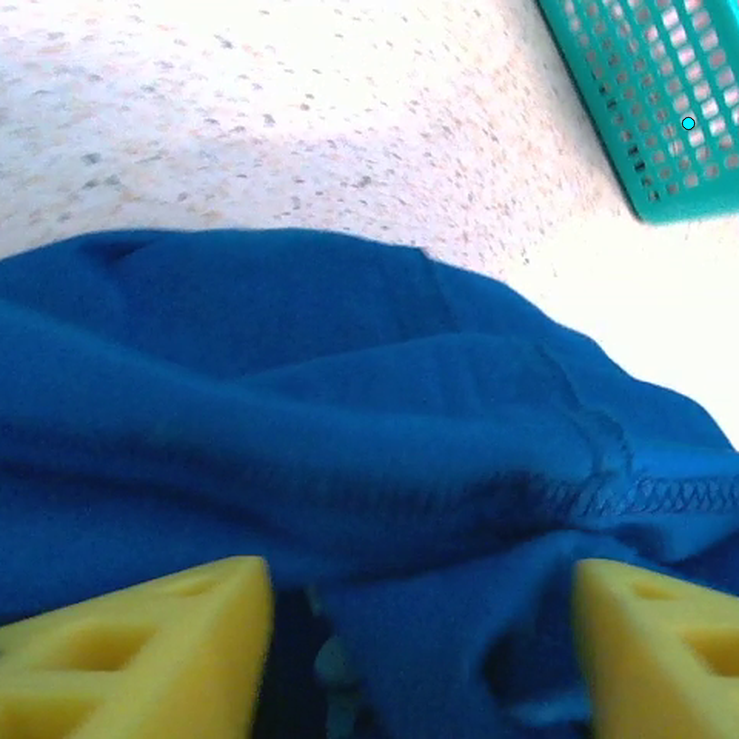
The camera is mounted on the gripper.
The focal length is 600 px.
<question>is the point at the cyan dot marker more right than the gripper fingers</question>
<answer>Yep</answer>
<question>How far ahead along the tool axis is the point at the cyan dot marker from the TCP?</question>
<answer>30.6 cm</answer>
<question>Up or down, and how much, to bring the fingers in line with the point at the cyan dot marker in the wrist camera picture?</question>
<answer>4.3 cm up</answer>
